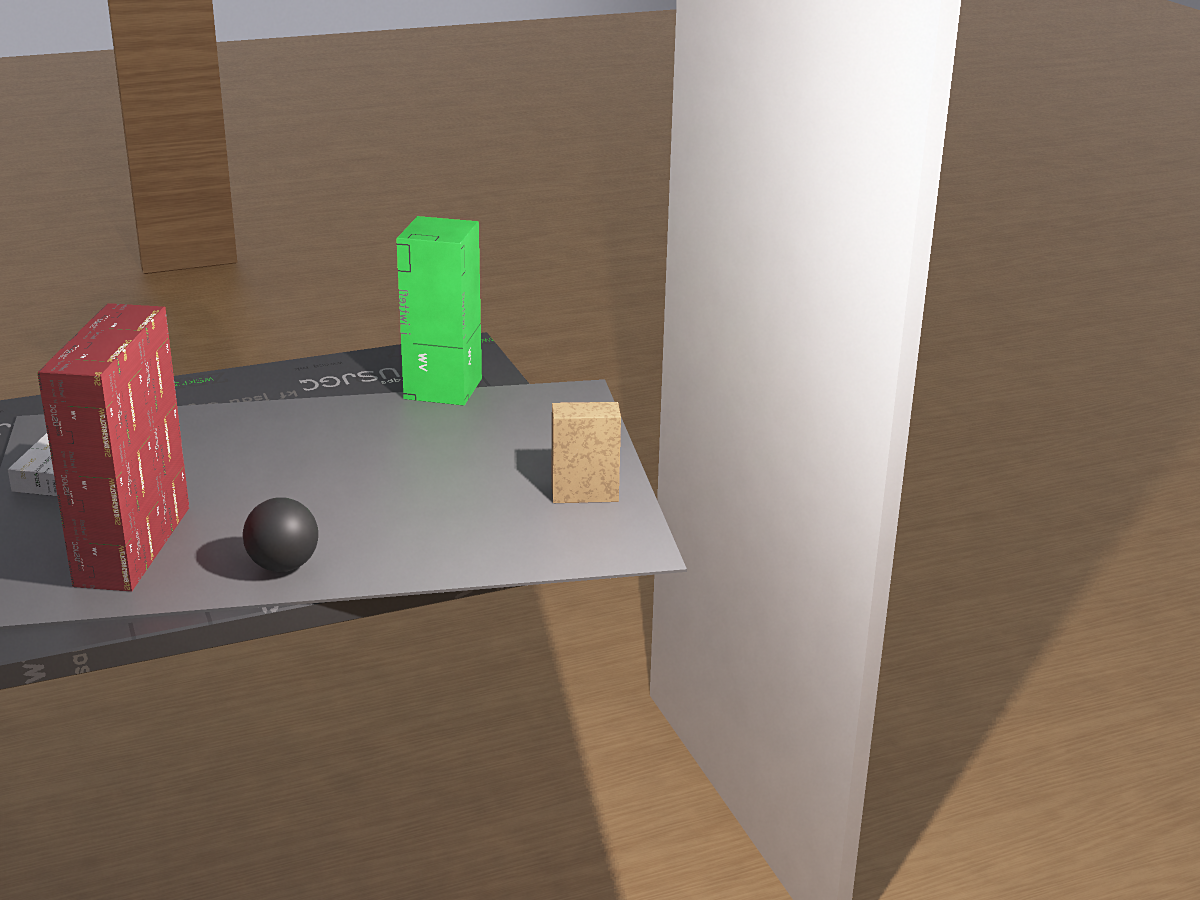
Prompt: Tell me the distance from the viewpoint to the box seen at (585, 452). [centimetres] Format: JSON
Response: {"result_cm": 151}

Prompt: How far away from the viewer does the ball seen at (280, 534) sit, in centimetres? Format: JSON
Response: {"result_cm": 138}

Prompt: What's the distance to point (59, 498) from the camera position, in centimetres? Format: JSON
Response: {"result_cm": 135}

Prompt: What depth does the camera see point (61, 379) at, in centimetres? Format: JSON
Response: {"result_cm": 129}

